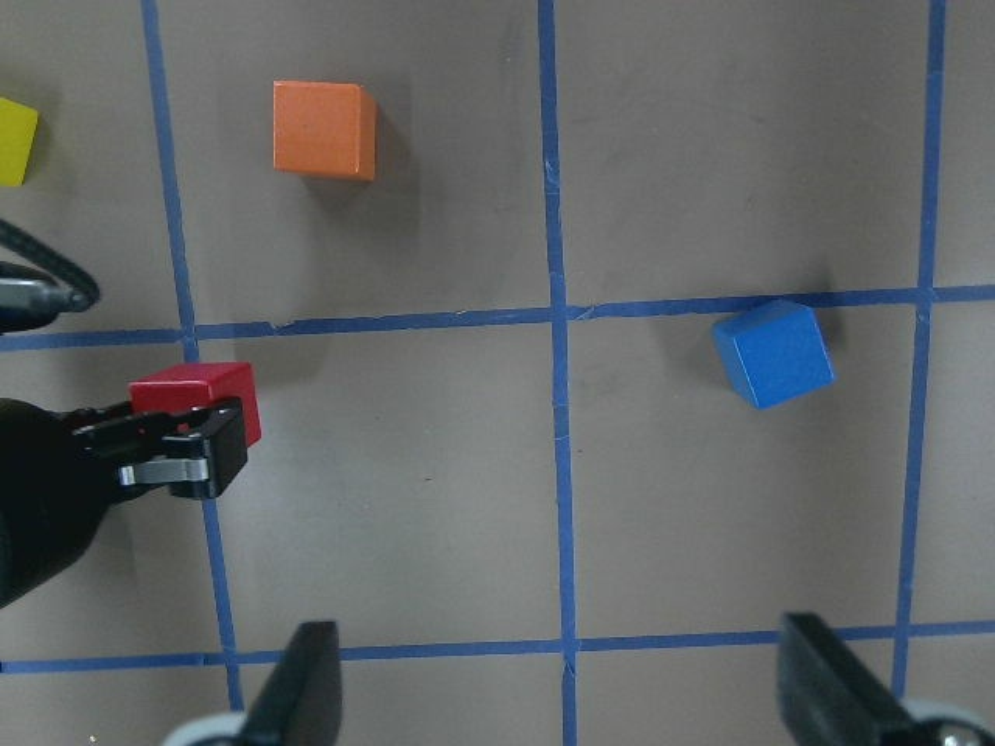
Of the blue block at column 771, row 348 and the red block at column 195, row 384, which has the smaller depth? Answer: Looks like the red block.
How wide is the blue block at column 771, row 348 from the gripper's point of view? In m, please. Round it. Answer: Around 0.06 m, I'd say.
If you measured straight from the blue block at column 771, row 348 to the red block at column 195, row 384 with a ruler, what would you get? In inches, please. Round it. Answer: Roughly 13 in.
